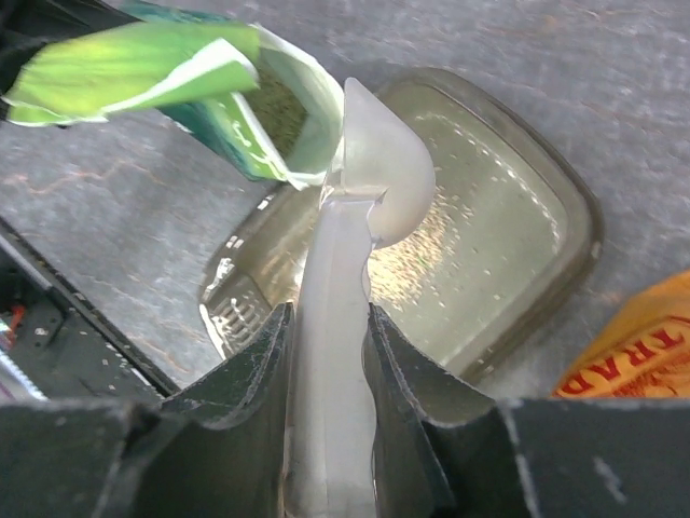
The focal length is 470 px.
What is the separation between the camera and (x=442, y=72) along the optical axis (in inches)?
16.25

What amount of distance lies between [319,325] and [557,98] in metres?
0.439

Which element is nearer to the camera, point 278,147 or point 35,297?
point 278,147

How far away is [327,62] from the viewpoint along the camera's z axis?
1.752ft

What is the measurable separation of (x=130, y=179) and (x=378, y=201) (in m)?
0.512

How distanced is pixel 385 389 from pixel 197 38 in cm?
24.6

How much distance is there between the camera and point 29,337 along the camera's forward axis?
0.603 metres

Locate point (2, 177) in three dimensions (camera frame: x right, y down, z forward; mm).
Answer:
(-478, -114, 634)

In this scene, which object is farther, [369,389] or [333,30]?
[333,30]

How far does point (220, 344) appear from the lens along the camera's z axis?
47.4 cm

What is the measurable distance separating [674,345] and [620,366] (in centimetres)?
3.5

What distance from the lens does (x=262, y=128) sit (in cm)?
32.3

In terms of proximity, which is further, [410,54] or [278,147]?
[410,54]

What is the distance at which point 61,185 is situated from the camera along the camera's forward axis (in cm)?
61.7

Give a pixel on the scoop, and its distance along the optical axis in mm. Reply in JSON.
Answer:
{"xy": [371, 174], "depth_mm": 178}

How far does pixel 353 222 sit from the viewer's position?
0.163 meters

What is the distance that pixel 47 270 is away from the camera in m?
0.613

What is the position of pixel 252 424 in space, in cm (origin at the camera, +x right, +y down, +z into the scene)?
(-1.4, 2.4, 6.8)

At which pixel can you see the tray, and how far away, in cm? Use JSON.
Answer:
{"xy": [528, 216], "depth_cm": 46.0}
